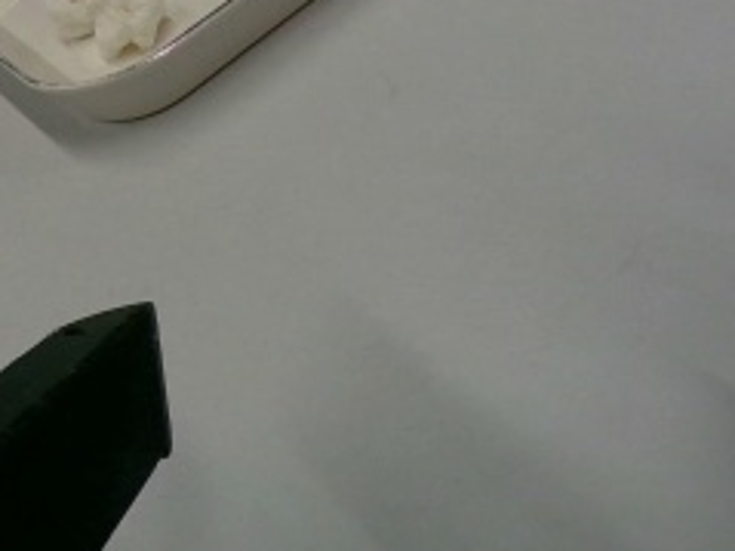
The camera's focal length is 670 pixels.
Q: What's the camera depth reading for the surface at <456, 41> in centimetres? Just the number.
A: 17.8
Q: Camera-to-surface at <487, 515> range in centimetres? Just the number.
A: 10.7
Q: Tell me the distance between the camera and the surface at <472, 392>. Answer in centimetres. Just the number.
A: 12.0
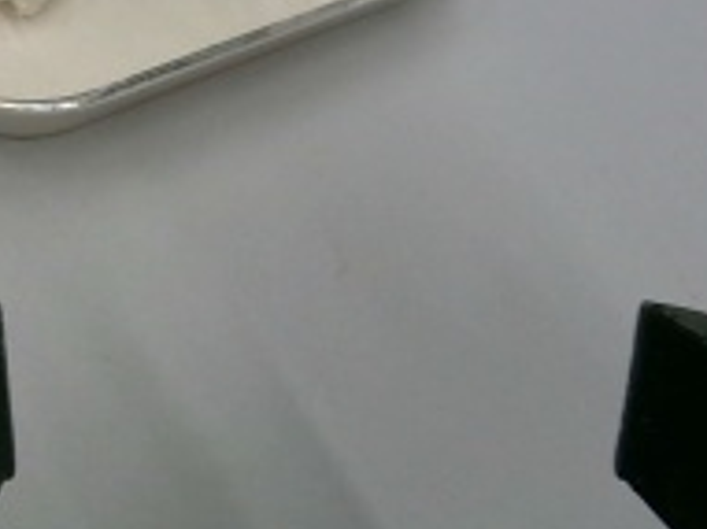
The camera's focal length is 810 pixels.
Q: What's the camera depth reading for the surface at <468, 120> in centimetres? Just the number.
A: 19.8
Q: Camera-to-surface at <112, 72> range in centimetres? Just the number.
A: 16.0
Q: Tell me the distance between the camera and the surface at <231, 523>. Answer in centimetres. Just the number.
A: 13.3
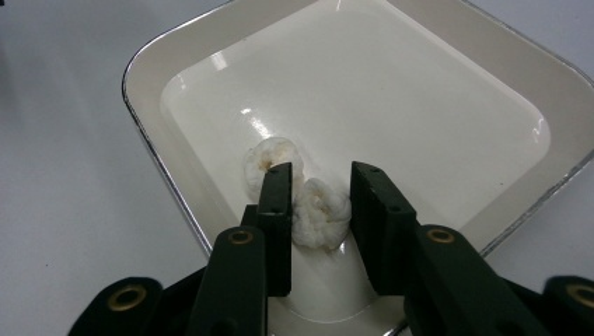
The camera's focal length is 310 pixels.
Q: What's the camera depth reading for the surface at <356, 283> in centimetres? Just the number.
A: 10.1
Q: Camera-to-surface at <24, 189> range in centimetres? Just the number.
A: 12.7
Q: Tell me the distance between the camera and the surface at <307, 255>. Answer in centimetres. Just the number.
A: 10.6
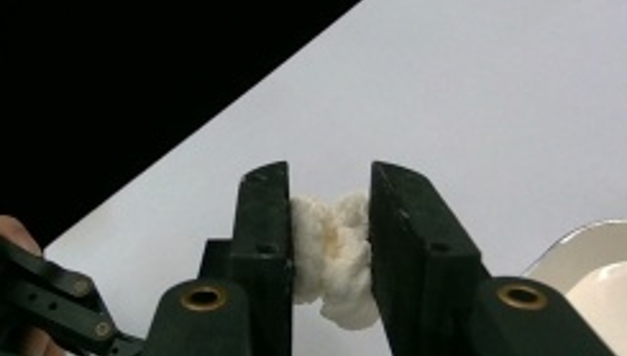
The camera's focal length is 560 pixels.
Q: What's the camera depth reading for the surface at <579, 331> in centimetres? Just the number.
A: 6.6
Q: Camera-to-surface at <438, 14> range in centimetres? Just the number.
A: 43.2
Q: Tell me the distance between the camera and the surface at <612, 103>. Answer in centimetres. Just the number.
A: 28.1
